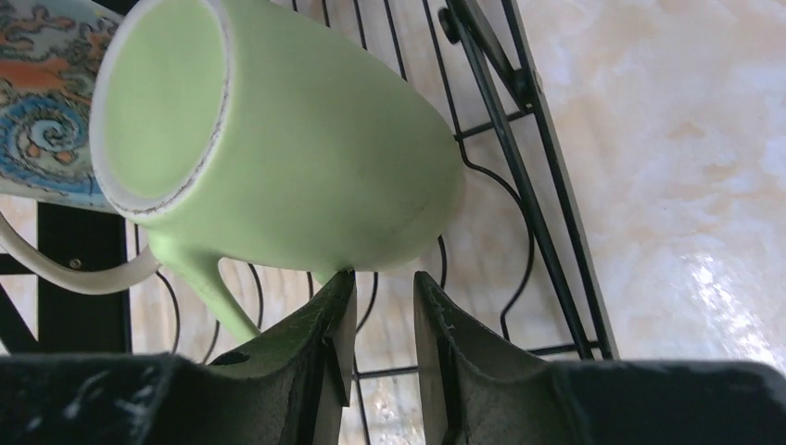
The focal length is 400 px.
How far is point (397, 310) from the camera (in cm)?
20.0
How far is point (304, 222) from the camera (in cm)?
10.1
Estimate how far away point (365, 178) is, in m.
0.105
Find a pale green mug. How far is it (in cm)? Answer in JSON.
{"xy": [276, 158], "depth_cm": 8.9}
